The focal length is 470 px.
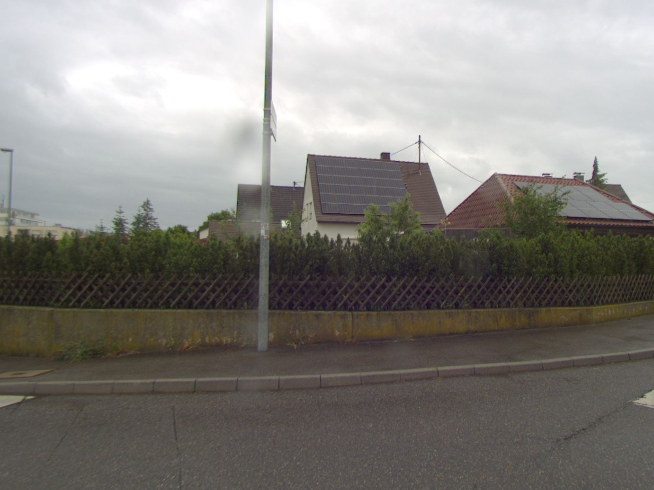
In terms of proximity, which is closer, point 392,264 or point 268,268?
point 268,268

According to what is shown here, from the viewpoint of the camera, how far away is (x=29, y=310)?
27.2ft

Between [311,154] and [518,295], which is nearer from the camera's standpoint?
[518,295]

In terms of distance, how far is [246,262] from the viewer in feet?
27.5

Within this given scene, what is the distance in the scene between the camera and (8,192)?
2969 cm

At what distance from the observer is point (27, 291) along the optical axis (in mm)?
8601

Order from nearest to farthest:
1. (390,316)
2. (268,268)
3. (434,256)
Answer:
(268,268)
(390,316)
(434,256)

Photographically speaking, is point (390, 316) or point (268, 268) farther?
point (390, 316)

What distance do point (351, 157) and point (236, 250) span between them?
26.9 meters

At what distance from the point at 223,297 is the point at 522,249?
542 centimetres

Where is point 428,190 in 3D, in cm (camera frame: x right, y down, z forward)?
(741, -382, 3360)

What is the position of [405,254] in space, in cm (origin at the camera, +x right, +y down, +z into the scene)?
(141, 15, 835)

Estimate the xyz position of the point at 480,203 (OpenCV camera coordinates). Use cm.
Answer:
(724, -190, 2165)

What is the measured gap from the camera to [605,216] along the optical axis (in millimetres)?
18360

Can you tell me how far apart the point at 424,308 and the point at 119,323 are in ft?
16.9

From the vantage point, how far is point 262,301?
7.37 meters

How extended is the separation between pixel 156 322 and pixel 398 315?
402cm

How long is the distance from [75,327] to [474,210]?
1789 centimetres

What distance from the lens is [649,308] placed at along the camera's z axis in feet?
33.0

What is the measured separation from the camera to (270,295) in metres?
7.92

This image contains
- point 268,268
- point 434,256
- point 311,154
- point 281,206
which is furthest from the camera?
point 281,206

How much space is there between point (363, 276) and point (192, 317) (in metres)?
2.91

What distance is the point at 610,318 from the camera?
922 centimetres
